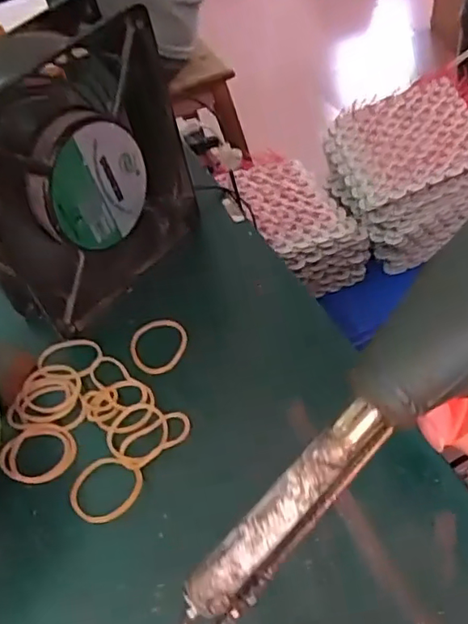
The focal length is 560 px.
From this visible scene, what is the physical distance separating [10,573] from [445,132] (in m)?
0.941

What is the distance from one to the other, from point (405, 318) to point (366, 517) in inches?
3.91

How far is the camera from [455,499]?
224mm

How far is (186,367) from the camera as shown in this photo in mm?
301

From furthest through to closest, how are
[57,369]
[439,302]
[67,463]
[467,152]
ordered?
[467,152], [57,369], [67,463], [439,302]

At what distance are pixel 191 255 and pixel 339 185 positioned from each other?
2.436 ft

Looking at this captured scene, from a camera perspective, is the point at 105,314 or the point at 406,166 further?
the point at 406,166

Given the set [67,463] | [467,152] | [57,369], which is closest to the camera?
[67,463]

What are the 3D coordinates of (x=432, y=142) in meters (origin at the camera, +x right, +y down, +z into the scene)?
(0.326, -0.261, 0.964)

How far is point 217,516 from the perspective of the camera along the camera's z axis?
0.769 feet

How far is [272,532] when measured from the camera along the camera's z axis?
163 mm

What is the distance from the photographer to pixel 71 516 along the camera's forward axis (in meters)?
0.245

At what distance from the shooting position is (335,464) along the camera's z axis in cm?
16.7

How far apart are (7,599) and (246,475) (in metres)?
0.114

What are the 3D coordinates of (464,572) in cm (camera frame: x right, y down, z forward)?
(9.3, 10.5, 20.2)

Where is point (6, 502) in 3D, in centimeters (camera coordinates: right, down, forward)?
(-10.5, 9.0, 25.6)

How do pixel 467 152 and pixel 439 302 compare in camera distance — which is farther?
pixel 467 152

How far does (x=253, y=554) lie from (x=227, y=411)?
116 mm

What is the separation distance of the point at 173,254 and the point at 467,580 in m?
0.251

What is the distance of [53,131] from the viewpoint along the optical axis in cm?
29.0

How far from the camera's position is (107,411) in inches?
11.14

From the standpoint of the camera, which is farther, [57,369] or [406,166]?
[406,166]

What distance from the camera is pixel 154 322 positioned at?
32.2 cm
